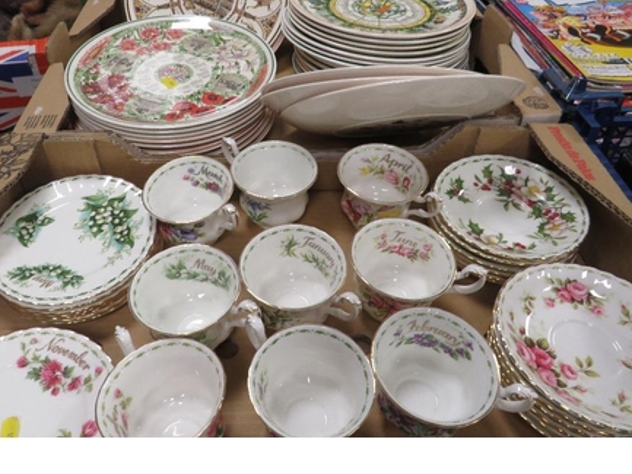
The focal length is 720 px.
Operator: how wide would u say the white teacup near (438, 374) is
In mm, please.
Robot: 91 mm
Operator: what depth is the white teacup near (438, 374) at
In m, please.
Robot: 0.534 m
